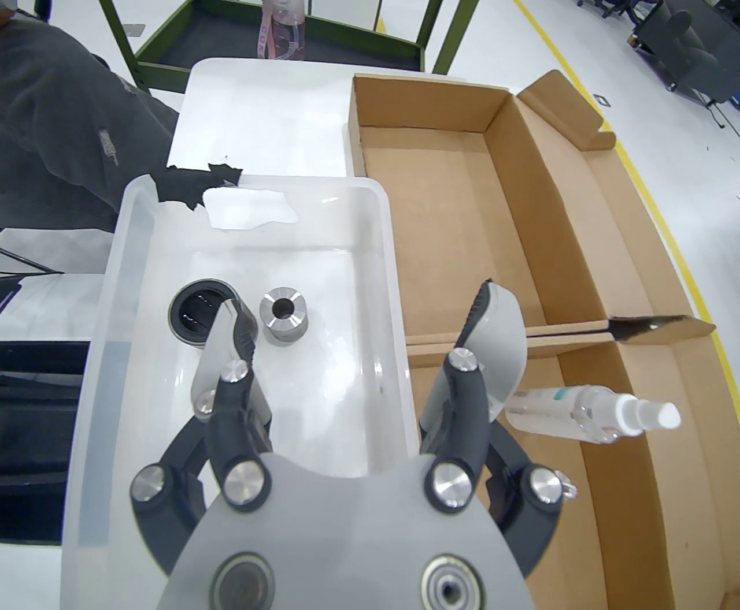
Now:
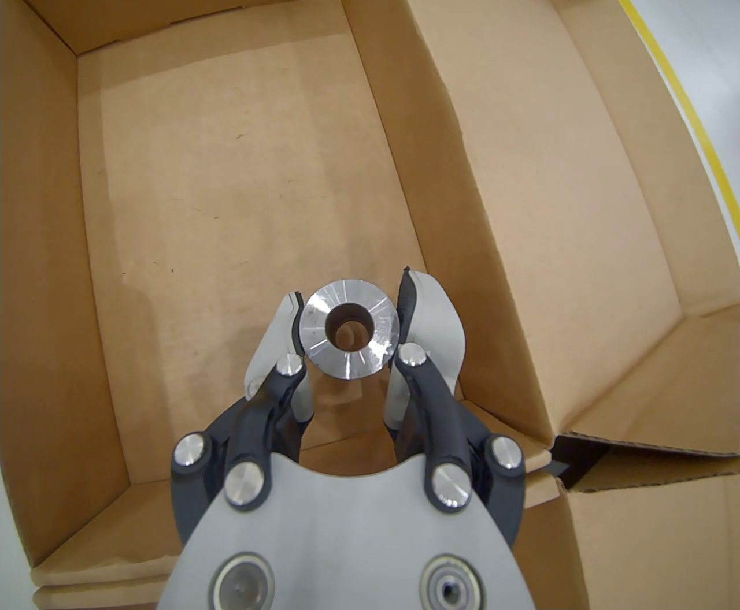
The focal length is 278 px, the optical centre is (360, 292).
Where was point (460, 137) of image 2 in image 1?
[563, 207]
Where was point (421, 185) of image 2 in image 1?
[532, 226]
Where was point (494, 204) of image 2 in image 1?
[576, 232]
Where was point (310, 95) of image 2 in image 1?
[472, 178]
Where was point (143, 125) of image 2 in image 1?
[390, 171]
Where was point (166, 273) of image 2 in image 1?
[402, 242]
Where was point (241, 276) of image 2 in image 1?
[440, 252]
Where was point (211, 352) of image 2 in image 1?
[424, 285]
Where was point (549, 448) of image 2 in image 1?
[606, 324]
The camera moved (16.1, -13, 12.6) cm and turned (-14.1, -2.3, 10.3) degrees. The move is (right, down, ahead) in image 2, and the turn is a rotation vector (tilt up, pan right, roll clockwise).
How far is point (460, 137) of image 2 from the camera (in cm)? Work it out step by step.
In image 1: (563, 207)
Lens distortion: too large to triangulate
Depth by eye ≈ 11.4 cm
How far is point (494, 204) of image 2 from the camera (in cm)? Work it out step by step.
In image 1: (576, 232)
Lens distortion: too large to triangulate
Depth by eye ≈ 11.2 cm
